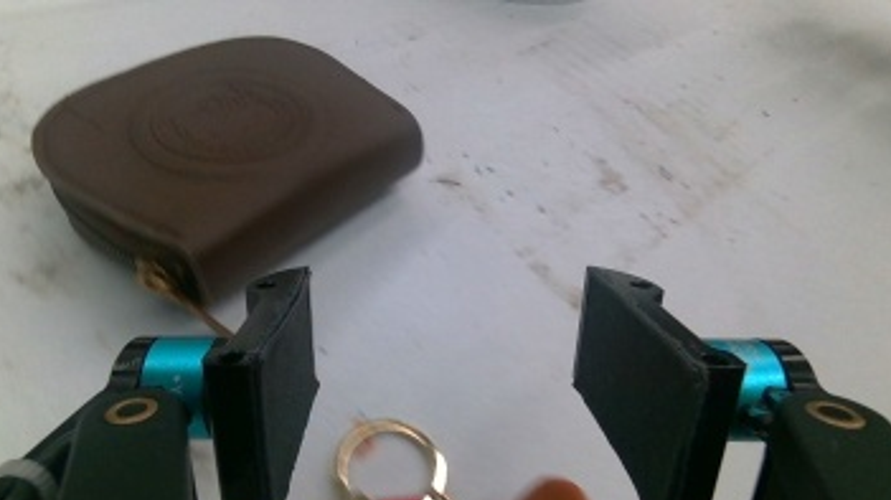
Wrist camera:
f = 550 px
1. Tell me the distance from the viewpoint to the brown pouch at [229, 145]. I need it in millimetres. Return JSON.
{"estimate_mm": 164}
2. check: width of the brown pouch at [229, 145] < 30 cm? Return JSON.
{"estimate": true}
